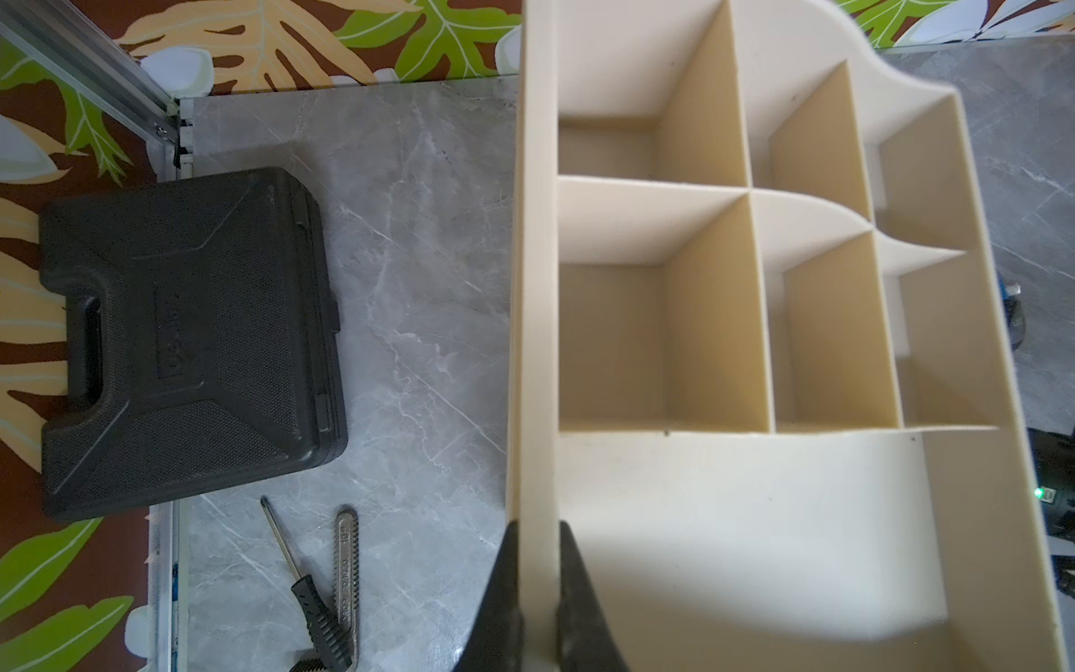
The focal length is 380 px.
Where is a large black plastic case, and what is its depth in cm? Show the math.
Location: (188, 269)
Endpoints: (155, 185), (204, 491)
Span in the image = sqrt((204 - 155)**2 + (491 - 185)**2) = 310 px
True span ~ 22.6 cm
Depth = focal length * true span / span in the image = 380 * 22.6 / 310 = 27.7 cm
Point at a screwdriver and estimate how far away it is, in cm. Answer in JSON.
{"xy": [326, 633], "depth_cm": 29.4}
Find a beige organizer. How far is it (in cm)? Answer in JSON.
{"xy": [781, 528], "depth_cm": 15.7}
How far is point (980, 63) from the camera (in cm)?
46.3
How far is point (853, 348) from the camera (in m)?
0.146
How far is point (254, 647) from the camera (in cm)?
30.7
